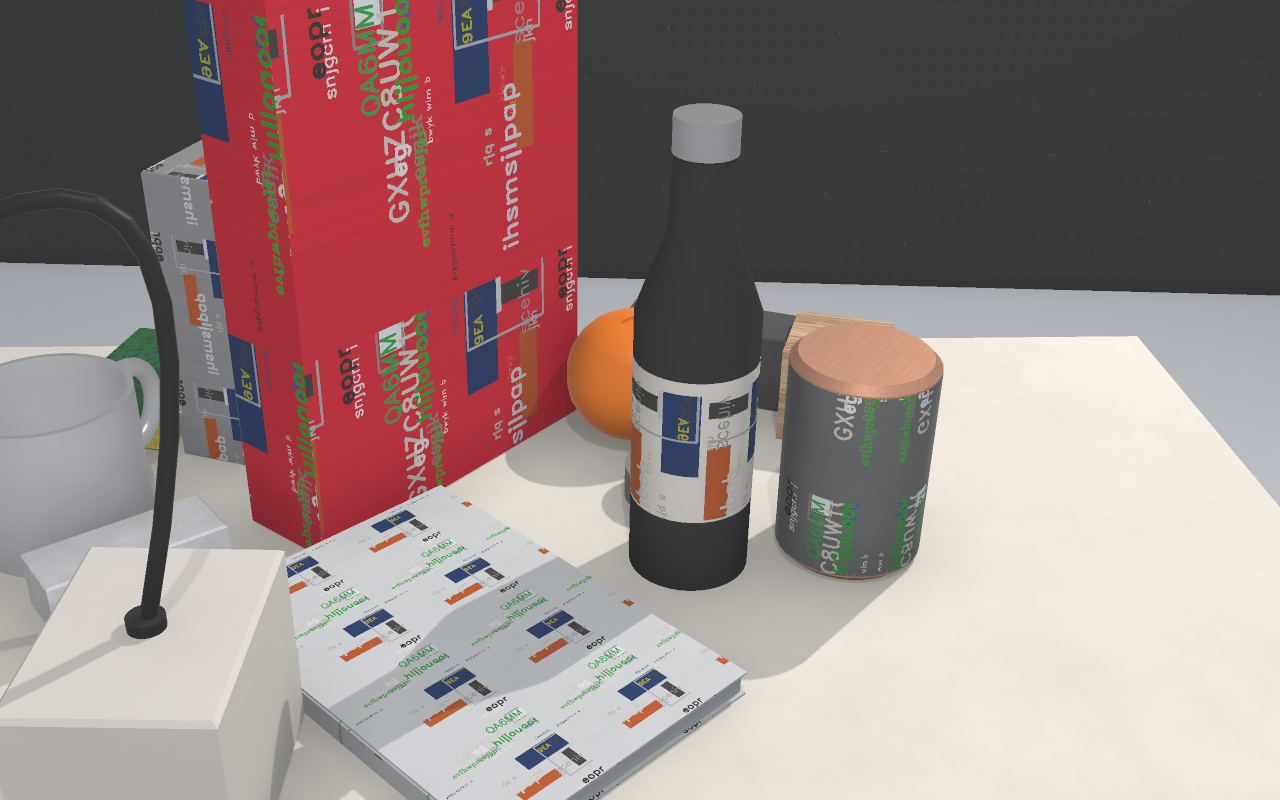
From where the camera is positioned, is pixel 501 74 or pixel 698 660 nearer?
pixel 698 660

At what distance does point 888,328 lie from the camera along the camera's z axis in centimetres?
70.5

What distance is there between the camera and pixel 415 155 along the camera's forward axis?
0.673m

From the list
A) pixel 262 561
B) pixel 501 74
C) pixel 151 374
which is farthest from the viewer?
pixel 151 374

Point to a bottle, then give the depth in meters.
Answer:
[696, 370], 0.635 meters

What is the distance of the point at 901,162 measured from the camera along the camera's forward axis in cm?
314.1

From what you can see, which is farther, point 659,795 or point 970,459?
point 970,459

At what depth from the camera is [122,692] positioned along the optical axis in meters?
0.489

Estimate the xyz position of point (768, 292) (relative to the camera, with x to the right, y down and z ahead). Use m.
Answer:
(0.294, -0.246, 3.237)

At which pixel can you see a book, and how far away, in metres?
[488,660], 0.625 metres

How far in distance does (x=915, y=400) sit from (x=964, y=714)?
0.143 meters

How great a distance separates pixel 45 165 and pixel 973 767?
3053 mm

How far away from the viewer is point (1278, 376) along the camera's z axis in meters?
2.923

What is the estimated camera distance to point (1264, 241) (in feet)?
10.555

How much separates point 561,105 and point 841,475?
0.248 m

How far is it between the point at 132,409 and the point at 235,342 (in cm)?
6.5

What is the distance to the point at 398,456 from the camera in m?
0.732

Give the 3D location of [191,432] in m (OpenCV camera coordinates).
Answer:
(-0.250, 0.018, 0.788)

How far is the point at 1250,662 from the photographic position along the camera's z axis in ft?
2.148
